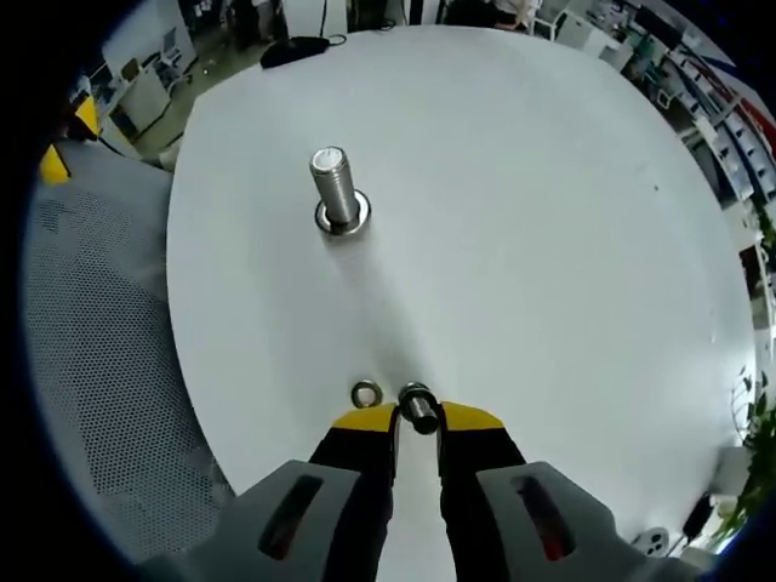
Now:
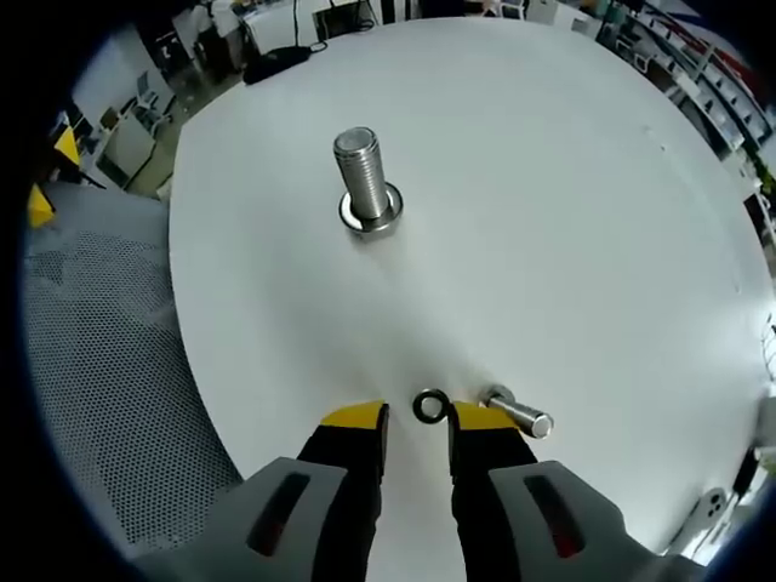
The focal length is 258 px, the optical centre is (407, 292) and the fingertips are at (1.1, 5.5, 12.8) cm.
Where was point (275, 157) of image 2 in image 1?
[273, 149]
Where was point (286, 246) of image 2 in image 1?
[269, 238]
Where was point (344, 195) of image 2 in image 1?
[321, 201]
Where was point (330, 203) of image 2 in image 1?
[309, 204]
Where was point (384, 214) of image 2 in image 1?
[354, 220]
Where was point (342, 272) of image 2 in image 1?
[312, 267]
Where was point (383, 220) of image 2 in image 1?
[353, 225]
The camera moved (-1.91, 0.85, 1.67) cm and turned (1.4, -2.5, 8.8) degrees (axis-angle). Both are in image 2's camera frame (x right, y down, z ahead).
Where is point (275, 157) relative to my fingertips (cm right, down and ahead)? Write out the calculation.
Match in image 1: (273, 149)
Lens distortion: noticeable, but triangulation still works here
With the camera's turn undone = (273, 149) rotated by (-1.4, 2.5, -8.8) degrees = (270, 181)
Parallax in y = 181 - 157 = 24 px
Pixels from centre = 181 - 292 = -111 px
Depth = (focal length * move down - pixels from centre * move ahead) / parallax = (258 * 0.85 - (-111) * 1.67) / 24 = (219.3 - (-185.37)) / 24 = 404.67 / 24 = 16.9 cm
Right of the camera: about -10.8 cm
Down from the camera: about -11.1 cm
From the fingertips = (right, down, depth) - fingertips = (-10.8, -11.1, 16.9) - (1.1, 5.5, 12.8) = (-11.9, -16.6, 4.1) cm
Would the fingertips close on that exact spot? no
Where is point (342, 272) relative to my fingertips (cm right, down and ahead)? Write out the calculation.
Match in image 1: (312, 267)
Lens distortion: too large to triangulate
Estimated depth: about 14.4 cm
Right of the camera = (x - centre x) * depth / focal length = (342 - 407) * 14.4 / 258 = -3.6 cm
Down from the camera = (y - centre y) * depth / focal length = (272 - 292) * 14.4 / 258 = -1.1 cm
From the fingertips = (right, down, depth) - fingertips = (-3.6, -1.1, 14.4) - (1.1, 5.5, 12.8) = (-4.7, -6.6, 1.6) cm
Would the fingertips close on that exact spot? no
